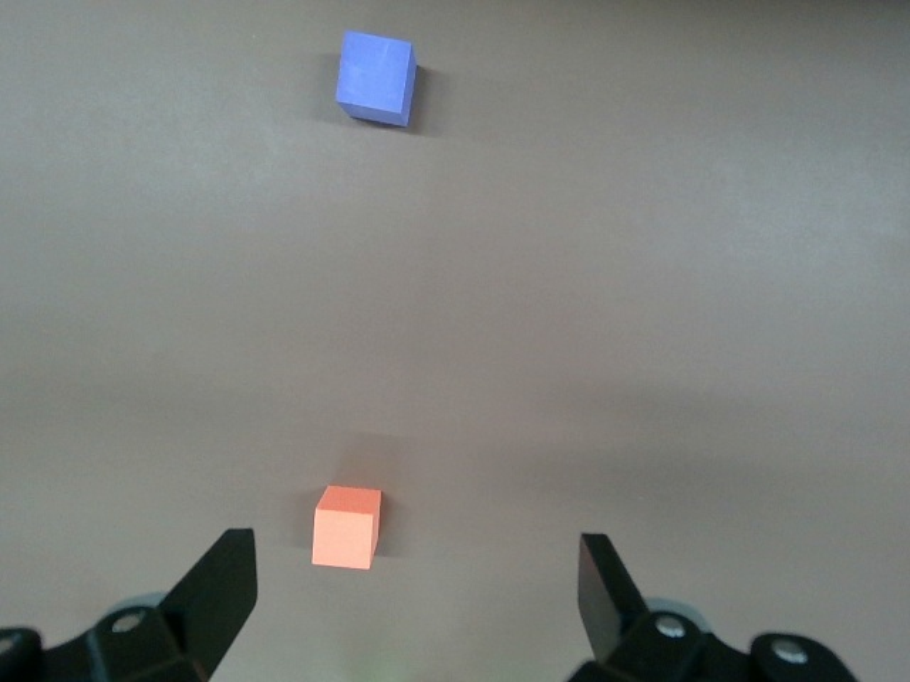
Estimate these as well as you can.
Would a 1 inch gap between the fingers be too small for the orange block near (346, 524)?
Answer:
yes
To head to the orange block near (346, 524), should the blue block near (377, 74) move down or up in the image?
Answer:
down
